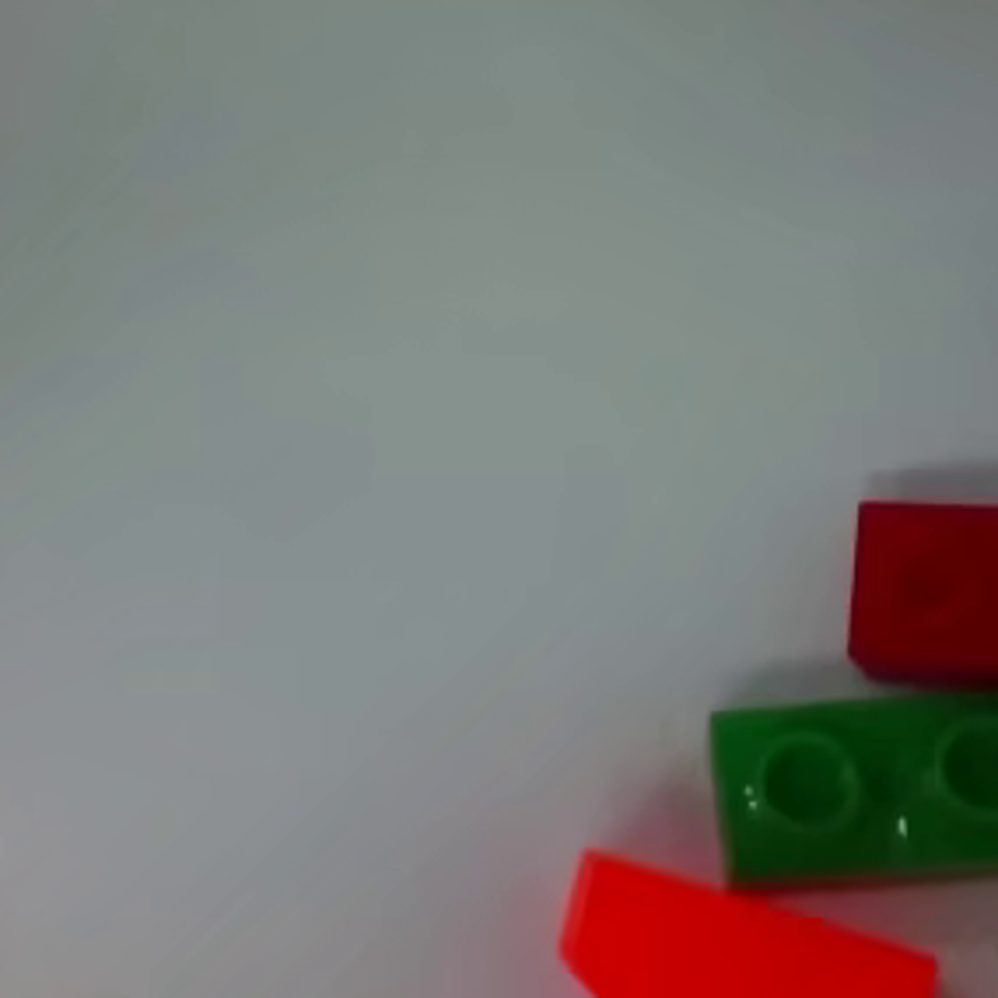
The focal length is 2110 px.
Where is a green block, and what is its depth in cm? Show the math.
Location: (929, 782)
Endpoints: (889, 699), (901, 878)
Span in pixels = sqrt((901 - 889)^2 + (878 - 699)^2) = 179 px
Real span ≈ 1.6 cm
Distance from the camera = focal length * real span / span in pixels = 2110 * 1.6 / 179 = 18.9 cm
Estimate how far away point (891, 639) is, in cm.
20.0
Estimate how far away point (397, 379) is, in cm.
22.6
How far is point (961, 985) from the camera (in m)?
0.20
